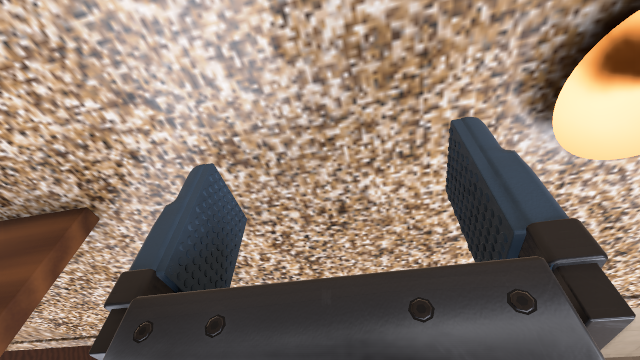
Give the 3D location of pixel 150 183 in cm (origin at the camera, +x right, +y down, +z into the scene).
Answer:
(-15.6, 0.3, 27.8)

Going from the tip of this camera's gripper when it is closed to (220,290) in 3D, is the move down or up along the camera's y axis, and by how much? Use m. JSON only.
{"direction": "down", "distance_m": 0.028}

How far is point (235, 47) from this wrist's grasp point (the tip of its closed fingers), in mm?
120

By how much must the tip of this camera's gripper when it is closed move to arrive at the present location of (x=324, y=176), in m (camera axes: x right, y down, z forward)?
(-0.002, -0.002, 0.136)

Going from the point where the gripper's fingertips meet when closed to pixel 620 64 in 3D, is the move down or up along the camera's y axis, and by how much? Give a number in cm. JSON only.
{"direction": "up", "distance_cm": 6.5}

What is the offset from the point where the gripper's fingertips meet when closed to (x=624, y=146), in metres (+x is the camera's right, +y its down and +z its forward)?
(0.208, -0.022, 0.081)

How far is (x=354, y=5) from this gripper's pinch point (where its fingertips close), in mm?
111

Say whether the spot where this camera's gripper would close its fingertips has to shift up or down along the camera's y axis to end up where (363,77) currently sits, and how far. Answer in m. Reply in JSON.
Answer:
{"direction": "up", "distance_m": 0.068}

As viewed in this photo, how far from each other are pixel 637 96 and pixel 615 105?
0.037 ft

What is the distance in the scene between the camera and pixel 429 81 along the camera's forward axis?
20.6 cm

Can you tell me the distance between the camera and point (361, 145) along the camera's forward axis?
243 millimetres

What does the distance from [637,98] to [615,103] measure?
1.2cm

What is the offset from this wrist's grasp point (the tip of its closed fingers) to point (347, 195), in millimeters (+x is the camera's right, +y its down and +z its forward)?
(20, 16, 151)

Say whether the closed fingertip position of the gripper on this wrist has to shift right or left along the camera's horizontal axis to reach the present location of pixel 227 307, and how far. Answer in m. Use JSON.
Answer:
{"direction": "left", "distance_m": 0.027}

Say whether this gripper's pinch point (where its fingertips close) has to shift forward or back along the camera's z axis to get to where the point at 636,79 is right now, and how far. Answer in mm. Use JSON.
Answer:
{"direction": "forward", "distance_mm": 48}

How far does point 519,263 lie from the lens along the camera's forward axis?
60mm

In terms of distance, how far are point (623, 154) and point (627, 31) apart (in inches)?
3.86

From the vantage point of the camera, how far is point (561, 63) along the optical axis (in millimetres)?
195

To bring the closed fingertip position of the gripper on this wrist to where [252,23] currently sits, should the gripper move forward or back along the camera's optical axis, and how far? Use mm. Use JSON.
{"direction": "forward", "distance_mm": 52}

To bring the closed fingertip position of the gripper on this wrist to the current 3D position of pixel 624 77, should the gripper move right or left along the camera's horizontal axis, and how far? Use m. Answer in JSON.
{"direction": "right", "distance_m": 0.175}
